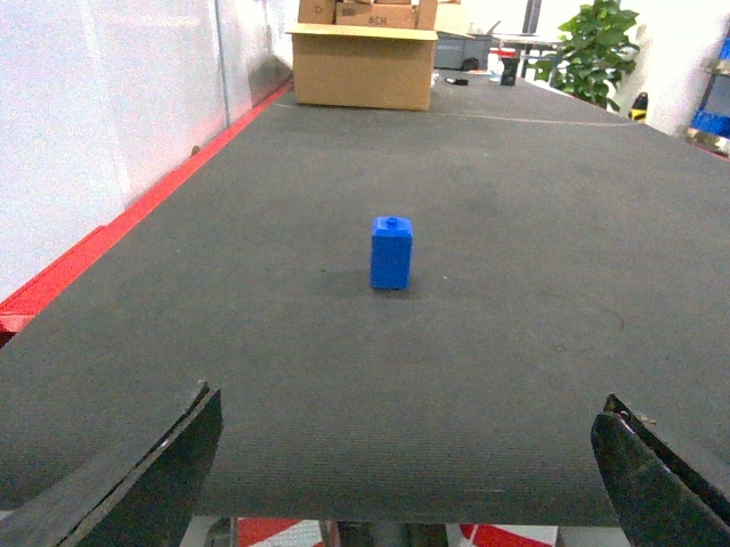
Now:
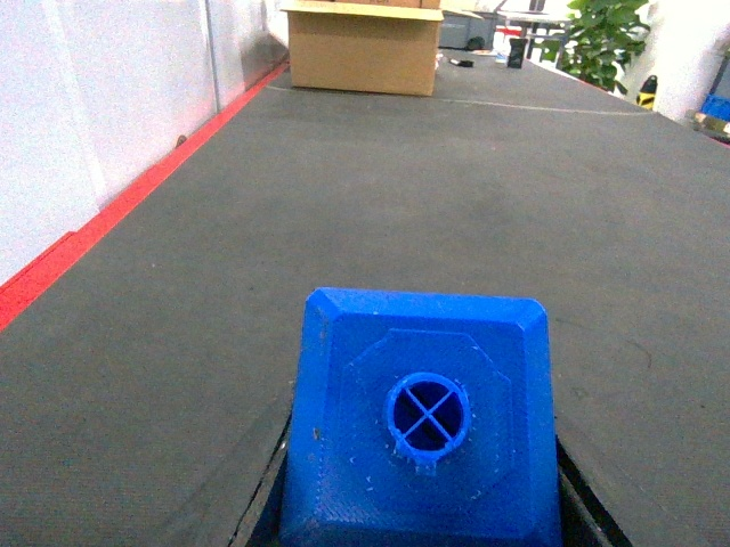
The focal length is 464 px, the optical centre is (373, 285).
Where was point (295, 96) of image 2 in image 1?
[300, 112]
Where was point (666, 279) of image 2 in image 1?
[642, 261]
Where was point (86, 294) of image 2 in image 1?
[120, 274]
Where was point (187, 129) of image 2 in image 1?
[201, 140]
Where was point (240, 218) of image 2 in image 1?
[253, 214]
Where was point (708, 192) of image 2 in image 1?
[686, 190]
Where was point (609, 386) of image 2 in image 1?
[585, 343]
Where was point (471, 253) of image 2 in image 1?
[464, 241]
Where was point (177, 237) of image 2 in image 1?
[197, 229]
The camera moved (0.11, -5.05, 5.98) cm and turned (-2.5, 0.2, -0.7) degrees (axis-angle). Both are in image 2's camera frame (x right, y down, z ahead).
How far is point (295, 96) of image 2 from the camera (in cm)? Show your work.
Match in image 1: (300, 112)
Lens distortion: small
Without the rotation = (300, 112) rotated by (2.5, -0.2, 0.7) degrees = (299, 88)
Shift in y = 88 - 96 = -8 px, too small to triangulate
Estimated depth ≈ 140.6 cm
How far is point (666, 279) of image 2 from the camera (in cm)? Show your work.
Match in image 1: (642, 261)
Lens distortion: small
Without the rotation = (642, 261) rotated by (2.5, -0.2, 0.7) degrees = (641, 244)
Shift in y = 244 - 279 = -35 px
Pixels from centre = 244 - 285 = -41 px
Depth = (focal length × move down - pixels from centre × move ahead) / shift = (464 × (-5.05) - (-41) × 5.98) / (-35) = (-2343.2 - (-245.18)) / (-35) = -2098.02 / (-35) = 59.9 cm
